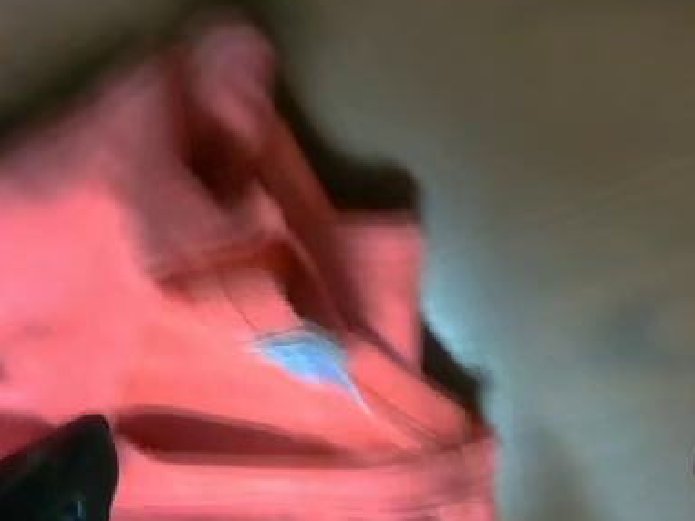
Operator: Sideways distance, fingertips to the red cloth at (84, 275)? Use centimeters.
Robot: 10.0 centimeters left or so.
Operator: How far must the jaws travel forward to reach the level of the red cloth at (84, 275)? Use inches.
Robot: Around 3.6 inches to go.
